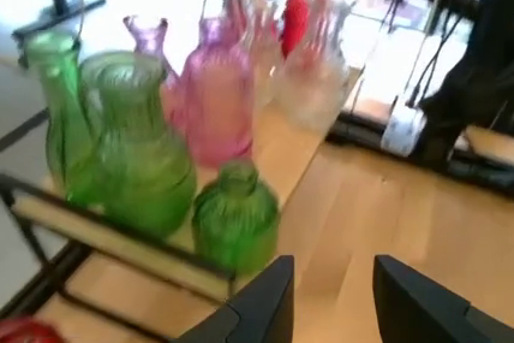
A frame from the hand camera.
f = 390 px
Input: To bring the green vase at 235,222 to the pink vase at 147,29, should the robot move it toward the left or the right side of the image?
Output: left
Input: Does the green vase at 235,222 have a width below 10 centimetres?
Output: yes
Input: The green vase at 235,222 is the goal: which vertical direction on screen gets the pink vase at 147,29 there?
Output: down
